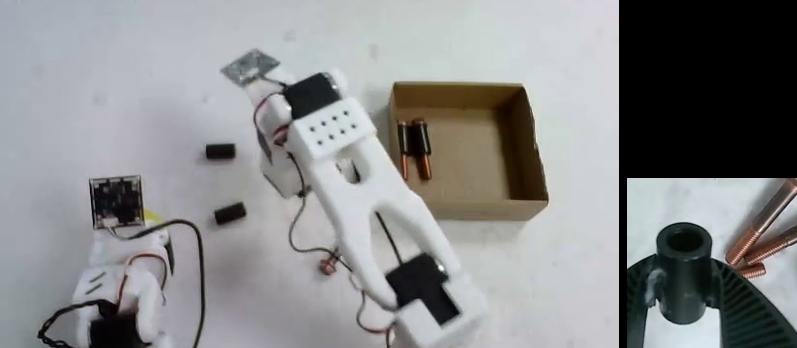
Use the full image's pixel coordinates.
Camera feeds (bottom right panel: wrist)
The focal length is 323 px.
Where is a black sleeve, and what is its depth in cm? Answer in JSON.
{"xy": [684, 292], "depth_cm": 11.8}
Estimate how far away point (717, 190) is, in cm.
20.1
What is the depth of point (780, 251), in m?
0.21
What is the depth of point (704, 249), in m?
0.12
